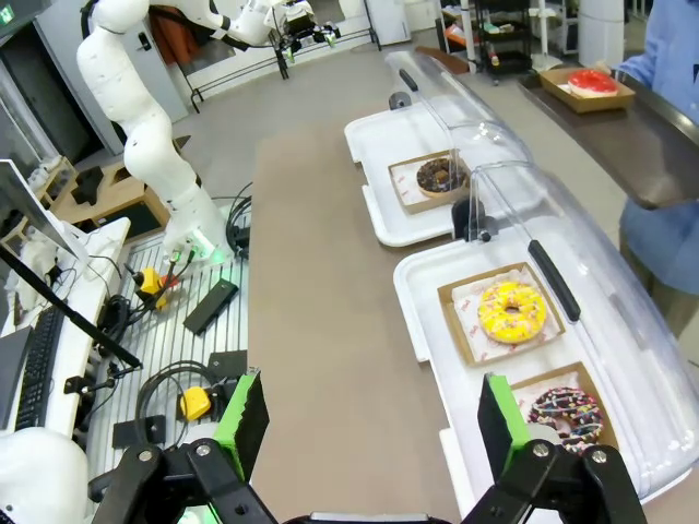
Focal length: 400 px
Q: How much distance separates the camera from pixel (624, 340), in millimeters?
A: 450 millimeters
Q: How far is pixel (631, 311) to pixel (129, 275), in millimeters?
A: 1216 millimeters
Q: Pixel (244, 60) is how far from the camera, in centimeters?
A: 373.2 centimeters
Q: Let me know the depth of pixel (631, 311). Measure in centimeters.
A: 45.2 centimeters
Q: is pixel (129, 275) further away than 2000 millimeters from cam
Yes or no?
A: No
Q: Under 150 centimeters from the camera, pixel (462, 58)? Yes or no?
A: No
